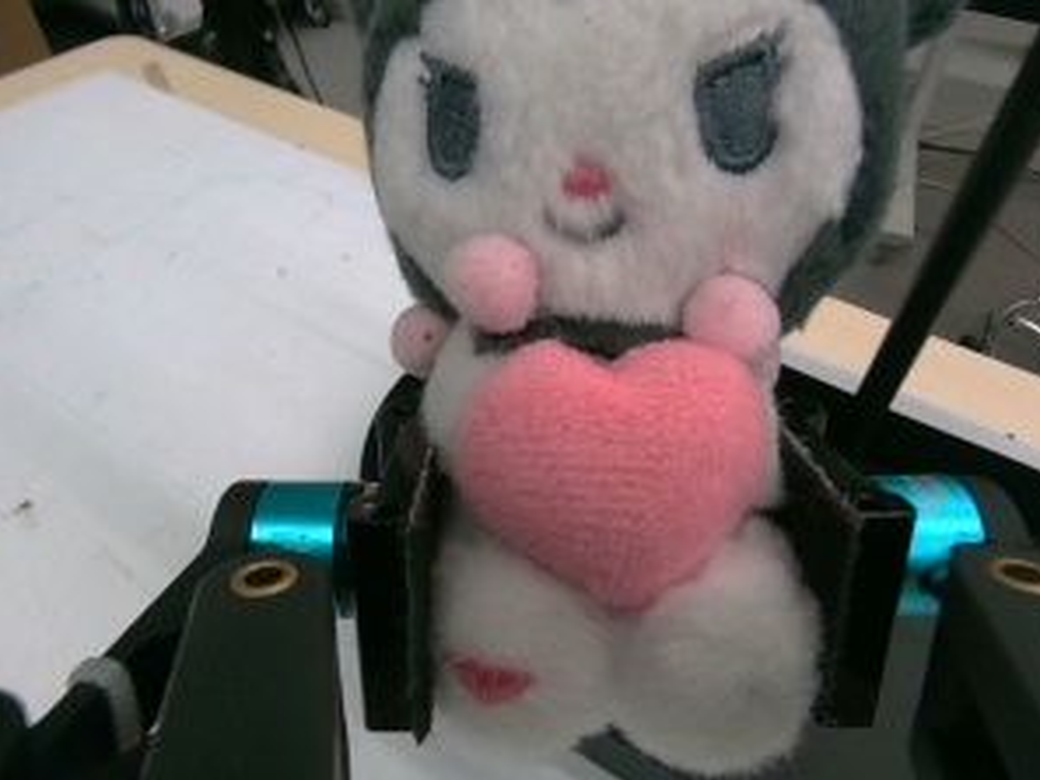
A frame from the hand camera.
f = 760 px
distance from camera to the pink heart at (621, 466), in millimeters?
72 millimeters
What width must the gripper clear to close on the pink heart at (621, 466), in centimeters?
2.8 centimeters
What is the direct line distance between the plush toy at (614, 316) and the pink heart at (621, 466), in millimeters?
17 millimeters
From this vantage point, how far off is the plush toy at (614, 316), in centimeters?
7.9 centimeters
